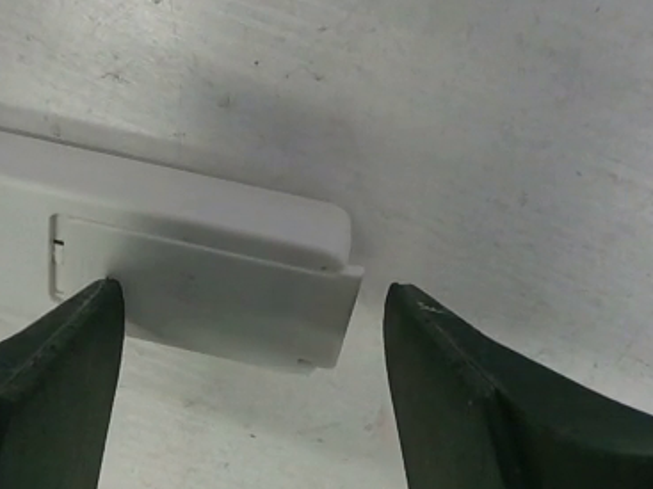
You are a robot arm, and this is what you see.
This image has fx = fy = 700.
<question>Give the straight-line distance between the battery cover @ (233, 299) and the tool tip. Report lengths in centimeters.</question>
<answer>approximately 0.5 centimeters</answer>
